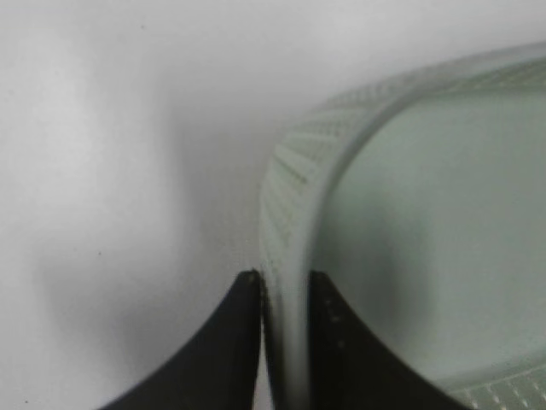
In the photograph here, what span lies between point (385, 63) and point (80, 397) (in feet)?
0.624

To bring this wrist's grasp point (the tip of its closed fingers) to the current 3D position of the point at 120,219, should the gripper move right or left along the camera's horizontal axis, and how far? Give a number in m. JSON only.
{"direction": "left", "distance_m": 0.062}

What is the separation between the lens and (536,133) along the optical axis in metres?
0.202

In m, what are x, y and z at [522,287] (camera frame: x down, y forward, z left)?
(0.050, 0.218, -0.129)

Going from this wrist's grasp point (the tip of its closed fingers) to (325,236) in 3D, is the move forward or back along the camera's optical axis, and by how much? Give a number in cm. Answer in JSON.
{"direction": "forward", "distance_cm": 7.2}

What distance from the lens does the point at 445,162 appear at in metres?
0.196

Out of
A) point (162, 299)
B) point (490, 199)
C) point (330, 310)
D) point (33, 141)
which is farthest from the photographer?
point (490, 199)

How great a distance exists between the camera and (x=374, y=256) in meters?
0.198

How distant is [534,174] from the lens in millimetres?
206

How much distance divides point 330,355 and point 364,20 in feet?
0.471

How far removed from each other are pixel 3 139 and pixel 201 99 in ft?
0.232

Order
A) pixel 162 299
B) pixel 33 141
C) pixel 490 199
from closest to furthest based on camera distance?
pixel 33 141 → pixel 162 299 → pixel 490 199

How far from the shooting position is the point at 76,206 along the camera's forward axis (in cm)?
15.9

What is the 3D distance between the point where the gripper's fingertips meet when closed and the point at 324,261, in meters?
0.077

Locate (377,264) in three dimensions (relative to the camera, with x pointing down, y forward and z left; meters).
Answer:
(0.035, 0.199, -0.049)

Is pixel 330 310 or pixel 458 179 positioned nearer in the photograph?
pixel 330 310

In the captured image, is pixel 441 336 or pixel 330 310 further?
pixel 441 336

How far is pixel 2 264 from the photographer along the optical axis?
156 mm

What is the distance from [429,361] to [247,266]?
0.362 ft

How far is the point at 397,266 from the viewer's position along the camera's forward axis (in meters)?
0.202

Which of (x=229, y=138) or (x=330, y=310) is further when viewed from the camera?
(x=229, y=138)

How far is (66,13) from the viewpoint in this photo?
146 millimetres

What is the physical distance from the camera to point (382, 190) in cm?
19.3

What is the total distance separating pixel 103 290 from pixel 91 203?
1.41 inches

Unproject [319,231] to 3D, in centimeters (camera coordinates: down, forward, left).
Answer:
(1.9, 19.1, -2.1)

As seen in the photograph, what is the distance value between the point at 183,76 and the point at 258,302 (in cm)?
9.6

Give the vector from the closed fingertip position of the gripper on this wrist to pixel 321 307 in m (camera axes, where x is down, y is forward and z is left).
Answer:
(-0.009, -0.024, -0.008)
